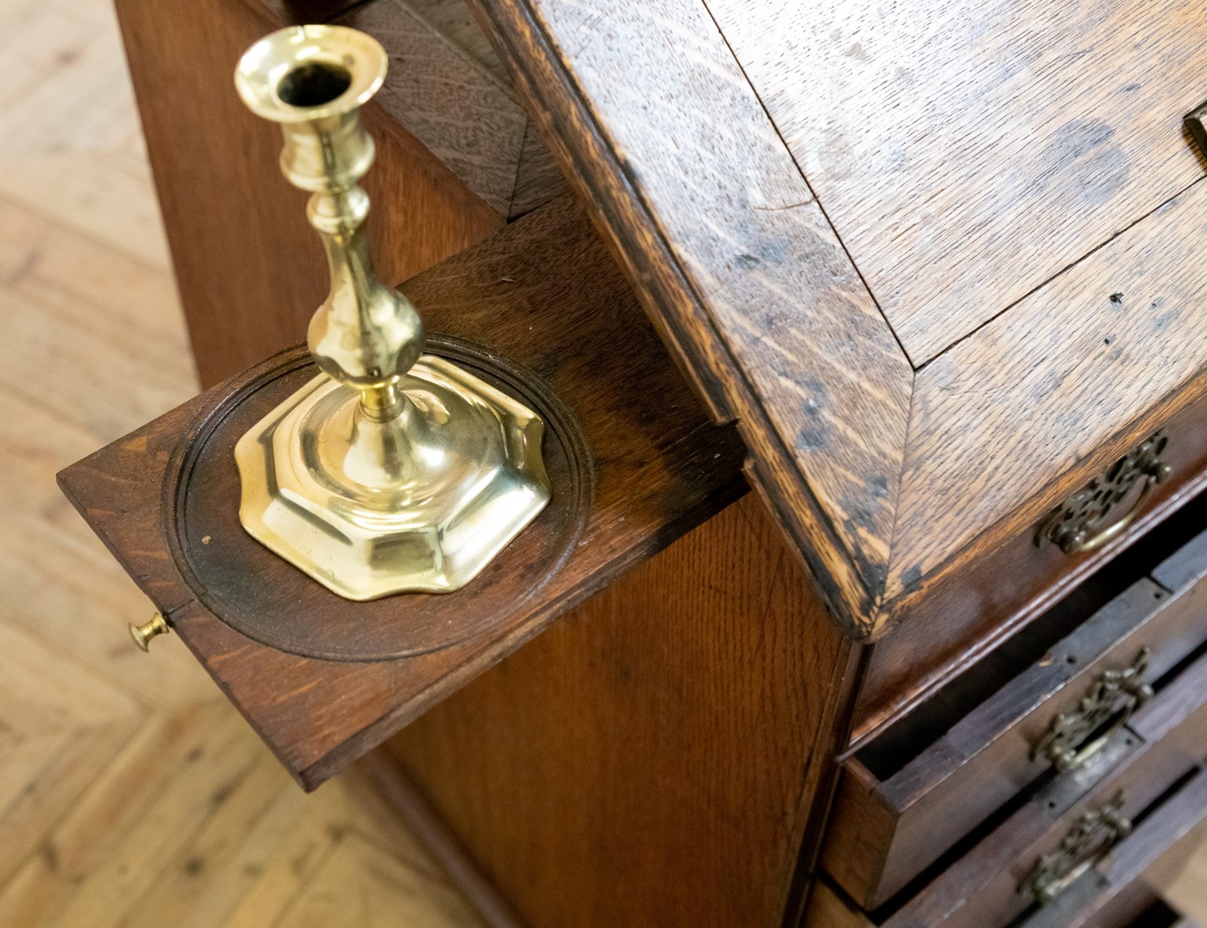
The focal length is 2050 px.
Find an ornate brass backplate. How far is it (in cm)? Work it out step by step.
Location: (1104, 499)
Edge pixels: (1039, 547), (1168, 440)
Apparent size = √((1168 - 1039)² + (547 - 440)²) = 168 px
Physical size ≈ 6.3 cm
Distance = focal length × physical size / apparent size = 2050 × 6.3 / 168 = 76.9 cm
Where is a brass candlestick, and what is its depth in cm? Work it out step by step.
Location: (376, 397)
Edge pixels: (299, 30), (419, 585)
Apparent size = √((419 - 299)² + (585 - 30)²) = 568 px
Physical size ≈ 18.0 cm
Distance = focal length × physical size / apparent size = 2050 × 18.0 / 568 = 65.0 cm
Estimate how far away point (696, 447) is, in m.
0.68
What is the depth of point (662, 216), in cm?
62.0
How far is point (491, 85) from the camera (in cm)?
81.2
